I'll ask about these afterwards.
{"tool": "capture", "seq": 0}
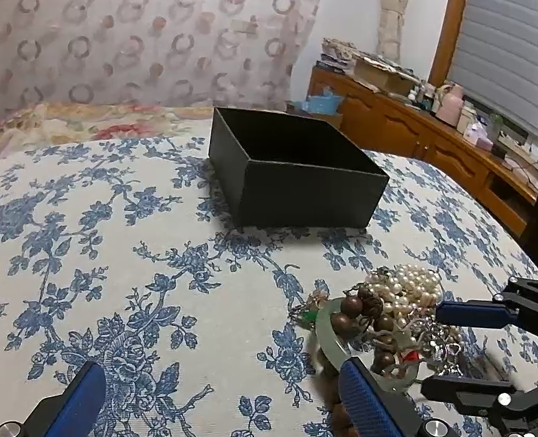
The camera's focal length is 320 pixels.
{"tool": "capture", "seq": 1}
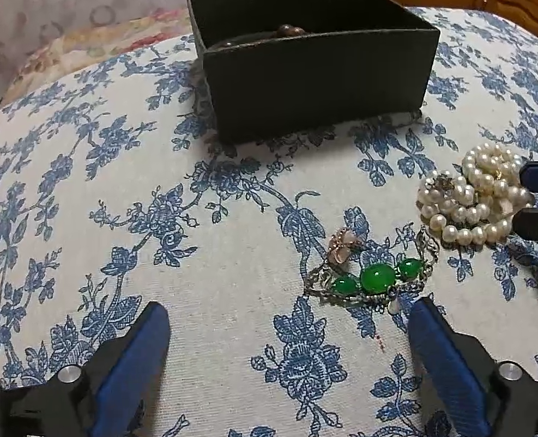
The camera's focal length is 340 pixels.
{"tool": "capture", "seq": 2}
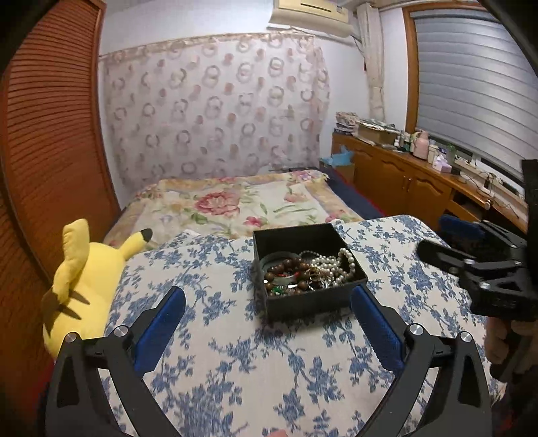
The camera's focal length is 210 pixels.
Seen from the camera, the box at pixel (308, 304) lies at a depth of 23 cm.
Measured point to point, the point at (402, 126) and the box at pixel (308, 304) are 215 cm apart.
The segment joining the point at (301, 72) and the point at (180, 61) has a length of 120 cm.
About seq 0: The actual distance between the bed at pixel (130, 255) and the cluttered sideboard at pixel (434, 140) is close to 161 cm.
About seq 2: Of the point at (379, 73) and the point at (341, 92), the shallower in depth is the point at (379, 73).
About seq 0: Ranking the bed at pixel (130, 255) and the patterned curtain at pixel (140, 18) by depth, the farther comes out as the patterned curtain.
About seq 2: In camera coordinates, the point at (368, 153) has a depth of 165 cm.
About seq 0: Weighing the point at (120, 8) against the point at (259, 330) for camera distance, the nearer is the point at (259, 330).
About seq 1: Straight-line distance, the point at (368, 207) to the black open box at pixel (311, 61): 7 cm.
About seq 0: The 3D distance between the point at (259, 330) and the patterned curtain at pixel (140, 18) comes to 208 cm.
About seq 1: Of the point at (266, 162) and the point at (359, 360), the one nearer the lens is the point at (359, 360).
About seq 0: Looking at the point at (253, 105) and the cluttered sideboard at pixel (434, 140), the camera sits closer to the cluttered sideboard at pixel (434, 140).
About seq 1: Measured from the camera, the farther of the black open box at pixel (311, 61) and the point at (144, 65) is the point at (144, 65).
